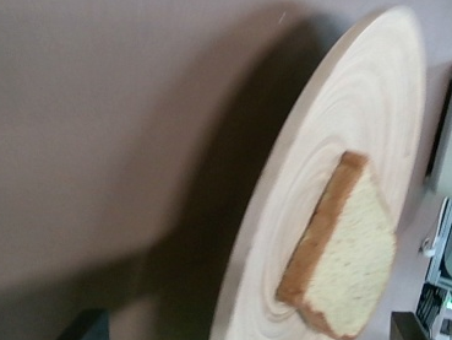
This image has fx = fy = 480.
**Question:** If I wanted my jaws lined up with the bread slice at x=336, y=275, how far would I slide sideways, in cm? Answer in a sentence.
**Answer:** Centering the tool tip on the bread slice at x=336, y=275 calls for a sideways translation of 4.2 centimetres right.

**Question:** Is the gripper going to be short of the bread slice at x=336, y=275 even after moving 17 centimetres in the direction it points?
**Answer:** no

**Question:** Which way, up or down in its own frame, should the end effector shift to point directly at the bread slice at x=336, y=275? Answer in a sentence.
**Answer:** In the tool frame, pointing straight at the bread slice at x=336, y=275 requires the gripper to move down.

